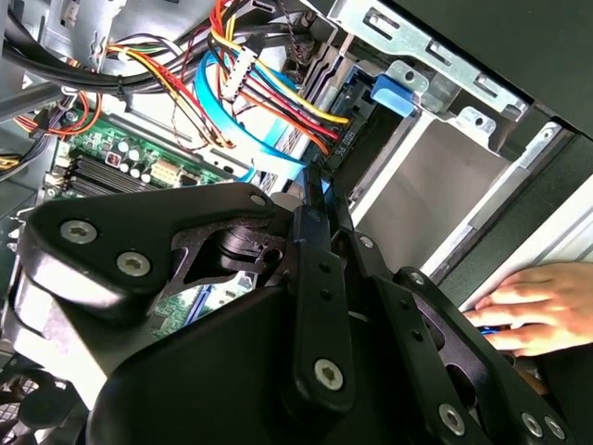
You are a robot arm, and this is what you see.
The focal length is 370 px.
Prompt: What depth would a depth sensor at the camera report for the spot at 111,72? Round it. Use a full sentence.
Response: The spot at 111,72 lies at roughly 25 cm from the camera.

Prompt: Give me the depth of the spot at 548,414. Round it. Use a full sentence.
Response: In camera coordinates, the spot at 548,414 has a depth of 9 cm.

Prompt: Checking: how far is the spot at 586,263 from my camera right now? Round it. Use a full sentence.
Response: In camera coordinates, the spot at 586,263 has a depth of 38 cm.

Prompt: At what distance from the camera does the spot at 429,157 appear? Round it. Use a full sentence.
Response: Measured from the camera, the spot at 429,157 is 25 cm away.

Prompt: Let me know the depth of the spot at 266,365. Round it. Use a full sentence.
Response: Along the camera's viewing axis, the spot at 266,365 is 7 cm out.

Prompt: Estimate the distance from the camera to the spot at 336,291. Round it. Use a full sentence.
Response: Measured from the camera, the spot at 336,291 is 9 cm away.

